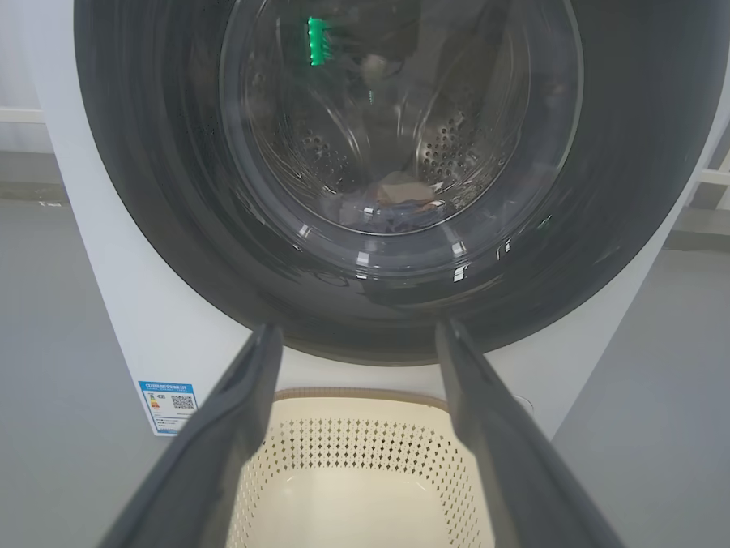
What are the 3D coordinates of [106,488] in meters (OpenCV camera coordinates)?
(-0.320, 0.266, 0.491)

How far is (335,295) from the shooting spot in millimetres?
386

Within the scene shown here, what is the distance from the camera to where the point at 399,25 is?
312mm

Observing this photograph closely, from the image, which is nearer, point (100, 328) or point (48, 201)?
point (100, 328)

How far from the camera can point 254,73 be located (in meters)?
0.33

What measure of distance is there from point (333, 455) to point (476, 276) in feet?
1.04

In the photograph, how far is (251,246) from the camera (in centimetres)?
36.2

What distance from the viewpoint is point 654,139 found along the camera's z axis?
0.967ft

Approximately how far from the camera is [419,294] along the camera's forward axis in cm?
39.2

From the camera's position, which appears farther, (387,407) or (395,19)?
(387,407)

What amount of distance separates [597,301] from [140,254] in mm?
481

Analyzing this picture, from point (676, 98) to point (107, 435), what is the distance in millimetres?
734

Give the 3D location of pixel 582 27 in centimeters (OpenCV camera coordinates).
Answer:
(15.6, -17.7, 27.1)

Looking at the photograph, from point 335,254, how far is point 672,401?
0.68 meters

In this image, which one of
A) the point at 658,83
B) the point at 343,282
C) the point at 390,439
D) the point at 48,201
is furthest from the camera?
the point at 48,201

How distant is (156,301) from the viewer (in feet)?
1.40

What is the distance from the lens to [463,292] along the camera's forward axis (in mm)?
389
